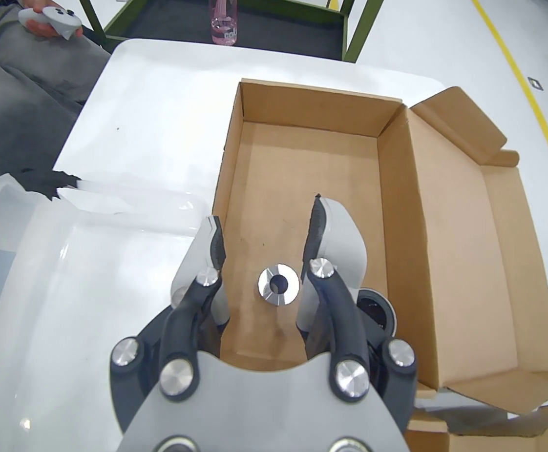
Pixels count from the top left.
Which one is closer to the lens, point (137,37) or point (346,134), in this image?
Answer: Point (346,134).
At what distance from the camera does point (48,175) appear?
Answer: 190 millimetres.
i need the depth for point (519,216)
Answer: 335 millimetres.
